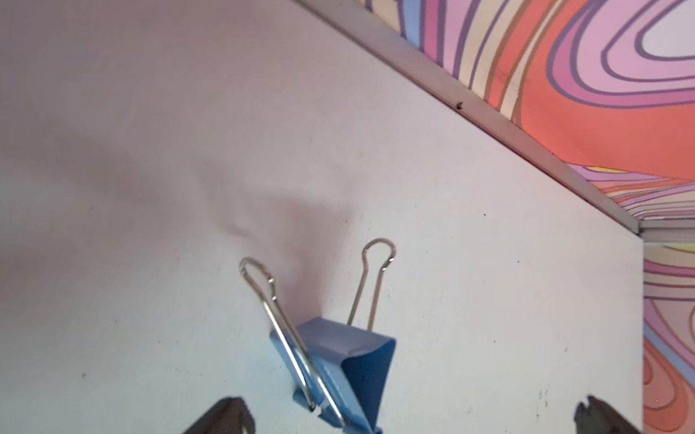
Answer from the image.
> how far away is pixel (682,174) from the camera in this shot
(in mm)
About 358mm
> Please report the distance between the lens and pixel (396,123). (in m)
About 0.214m
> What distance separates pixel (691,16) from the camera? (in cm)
About 17.9cm
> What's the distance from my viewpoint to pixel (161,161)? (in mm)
About 146mm
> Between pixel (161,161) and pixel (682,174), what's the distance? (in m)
About 0.480m
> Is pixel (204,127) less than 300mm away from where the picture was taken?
Yep
